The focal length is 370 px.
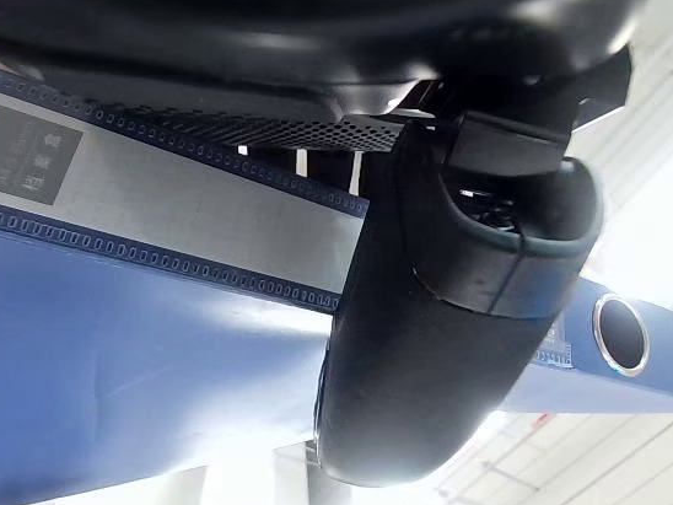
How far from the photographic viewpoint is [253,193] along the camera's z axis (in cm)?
8.9

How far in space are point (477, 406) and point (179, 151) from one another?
0.080 metres

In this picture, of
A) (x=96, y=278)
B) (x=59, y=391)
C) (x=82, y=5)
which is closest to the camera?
(x=82, y=5)

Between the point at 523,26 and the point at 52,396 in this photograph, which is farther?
the point at 52,396

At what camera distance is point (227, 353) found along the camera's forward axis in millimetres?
98

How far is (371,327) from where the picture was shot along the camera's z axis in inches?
2.24

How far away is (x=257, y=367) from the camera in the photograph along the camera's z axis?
0.105m

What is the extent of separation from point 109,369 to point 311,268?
0.199 ft

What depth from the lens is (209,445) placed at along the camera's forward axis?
144 millimetres

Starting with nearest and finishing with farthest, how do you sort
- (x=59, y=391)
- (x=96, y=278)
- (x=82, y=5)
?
(x=82, y=5) < (x=96, y=278) < (x=59, y=391)

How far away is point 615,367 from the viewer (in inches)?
5.12

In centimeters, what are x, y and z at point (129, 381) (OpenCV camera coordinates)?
(-5.8, 3.6, 10.2)

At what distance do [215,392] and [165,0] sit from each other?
105 millimetres

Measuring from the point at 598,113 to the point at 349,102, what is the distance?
39 millimetres

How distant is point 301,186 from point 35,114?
57 millimetres

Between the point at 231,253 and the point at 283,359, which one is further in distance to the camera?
the point at 283,359

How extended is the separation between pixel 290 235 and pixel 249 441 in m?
0.102

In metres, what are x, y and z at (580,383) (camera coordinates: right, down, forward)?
(0.084, 0.046, 0.127)

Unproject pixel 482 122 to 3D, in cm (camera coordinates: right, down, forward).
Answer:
(1.8, -1.6, 4.7)

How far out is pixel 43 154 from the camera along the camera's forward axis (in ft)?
0.236

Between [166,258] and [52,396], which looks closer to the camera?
[166,258]

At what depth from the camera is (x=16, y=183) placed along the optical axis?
6.9cm

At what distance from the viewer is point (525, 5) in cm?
3.9
